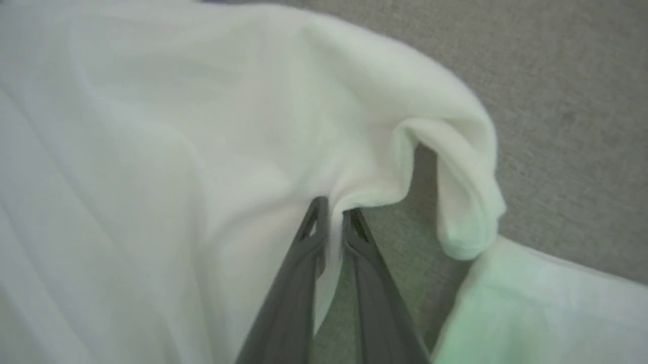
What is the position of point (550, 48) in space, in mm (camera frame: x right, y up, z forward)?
(88, 52, 93)

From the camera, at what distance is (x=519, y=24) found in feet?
0.312

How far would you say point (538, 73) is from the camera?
93 millimetres

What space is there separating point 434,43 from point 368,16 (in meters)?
0.028

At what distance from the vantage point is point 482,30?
0.097 meters

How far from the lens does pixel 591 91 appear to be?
89mm

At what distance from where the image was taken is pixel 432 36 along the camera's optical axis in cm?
9.7

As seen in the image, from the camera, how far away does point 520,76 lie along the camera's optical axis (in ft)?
0.307

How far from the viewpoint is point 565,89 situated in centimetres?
9.1

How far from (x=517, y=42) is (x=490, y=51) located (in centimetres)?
1.1

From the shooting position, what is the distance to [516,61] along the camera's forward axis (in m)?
0.094

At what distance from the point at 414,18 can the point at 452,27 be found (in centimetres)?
1.5

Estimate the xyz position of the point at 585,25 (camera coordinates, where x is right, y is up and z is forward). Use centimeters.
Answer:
(10.5, 6.3, 9.3)

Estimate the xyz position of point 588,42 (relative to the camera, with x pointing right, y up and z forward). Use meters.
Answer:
(0.104, 0.055, 0.092)

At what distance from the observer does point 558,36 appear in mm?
93
